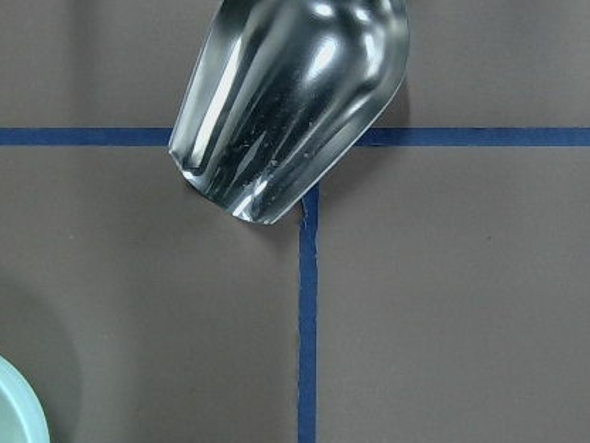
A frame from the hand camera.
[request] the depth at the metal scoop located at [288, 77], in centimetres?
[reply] 33.6 centimetres.
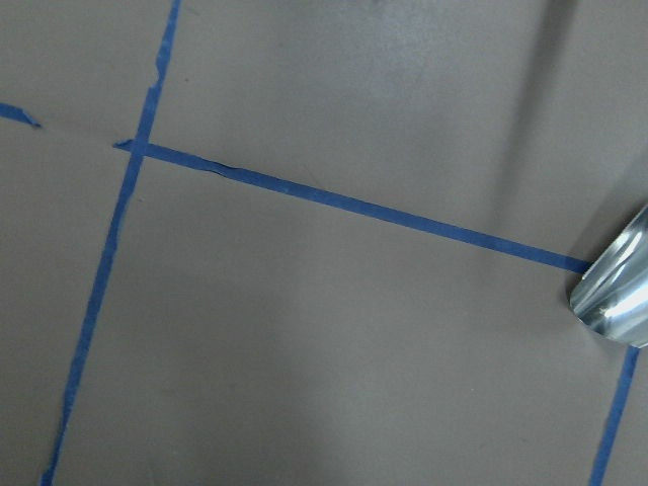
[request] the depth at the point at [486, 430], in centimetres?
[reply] 35.7 centimetres.
